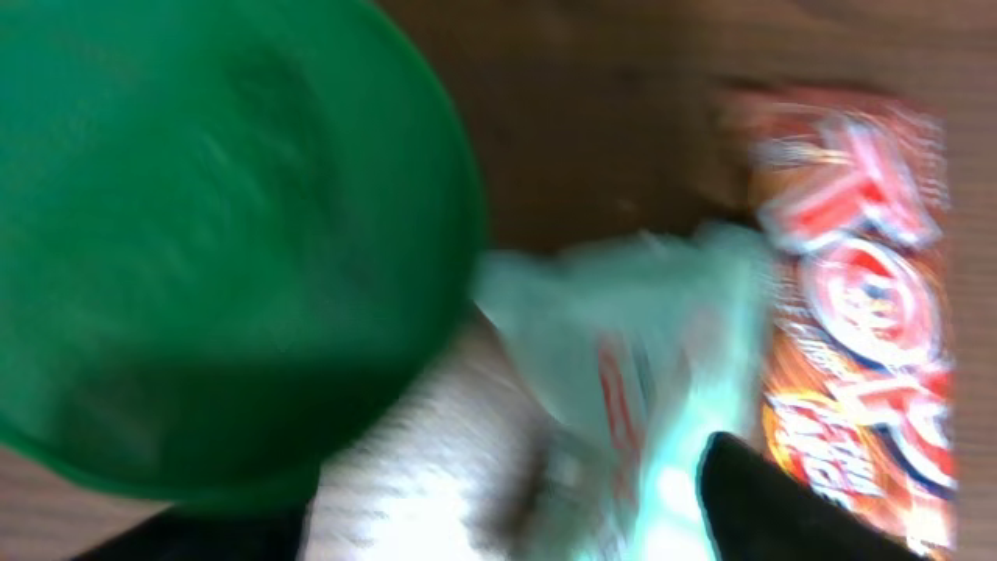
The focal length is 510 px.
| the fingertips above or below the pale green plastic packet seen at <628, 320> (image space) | Below |
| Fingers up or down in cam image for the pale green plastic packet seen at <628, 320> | Up |
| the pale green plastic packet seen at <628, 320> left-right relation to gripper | Right |
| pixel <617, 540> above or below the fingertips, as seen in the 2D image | Below |
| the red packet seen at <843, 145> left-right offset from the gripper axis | 9.5 centimetres right |
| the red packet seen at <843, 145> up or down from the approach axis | Up |
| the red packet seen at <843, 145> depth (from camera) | 13.9 centimetres |
